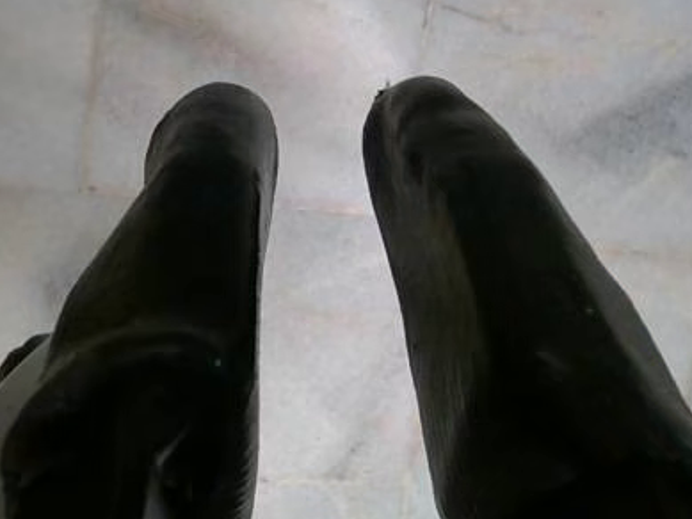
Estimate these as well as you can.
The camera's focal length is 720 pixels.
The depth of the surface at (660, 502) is 74 mm.
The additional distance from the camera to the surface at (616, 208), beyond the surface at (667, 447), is 603 mm.
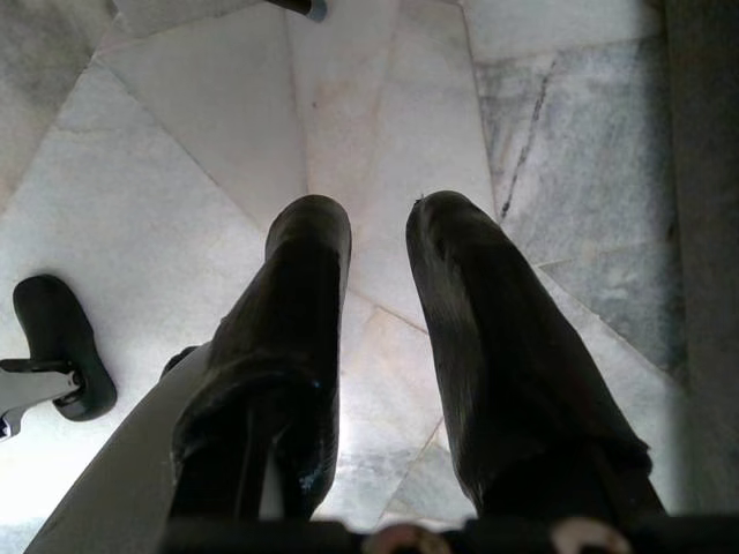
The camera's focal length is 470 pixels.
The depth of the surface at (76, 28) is 574 mm.
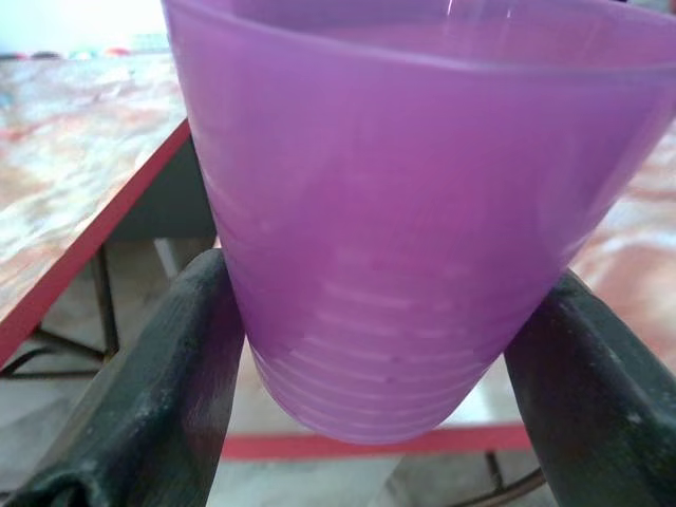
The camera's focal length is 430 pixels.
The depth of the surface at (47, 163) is 386 mm.
